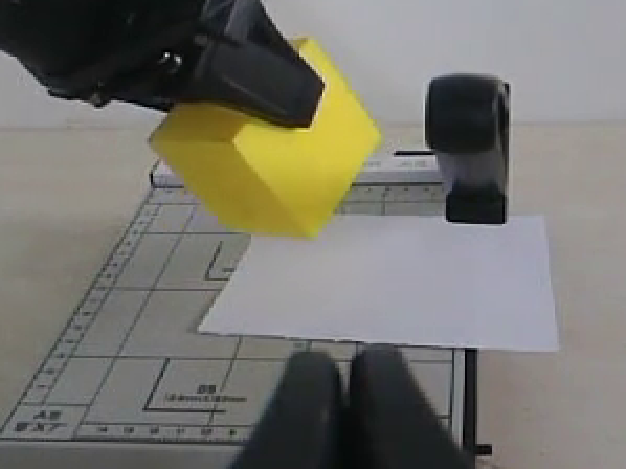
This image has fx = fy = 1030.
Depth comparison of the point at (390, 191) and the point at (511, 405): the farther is the point at (390, 191).
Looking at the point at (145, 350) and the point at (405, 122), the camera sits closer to the point at (145, 350).
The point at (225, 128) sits 38.8 centimetres from the camera.
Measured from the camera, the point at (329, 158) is 42.2 centimetres away.
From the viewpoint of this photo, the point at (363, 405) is 10.2 centimetres away.
